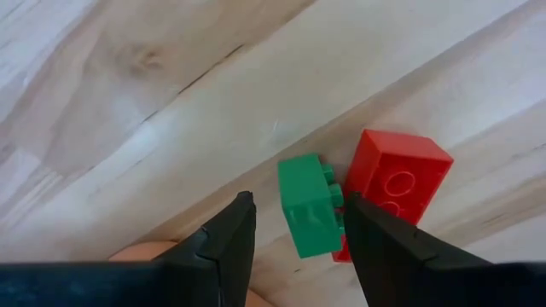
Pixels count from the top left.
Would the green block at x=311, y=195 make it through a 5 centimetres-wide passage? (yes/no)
Yes.
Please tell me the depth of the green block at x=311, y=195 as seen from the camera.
Around 10.6 centimetres.
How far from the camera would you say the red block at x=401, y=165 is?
Around 10.9 centimetres.
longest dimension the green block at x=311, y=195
Around 4.3 centimetres.
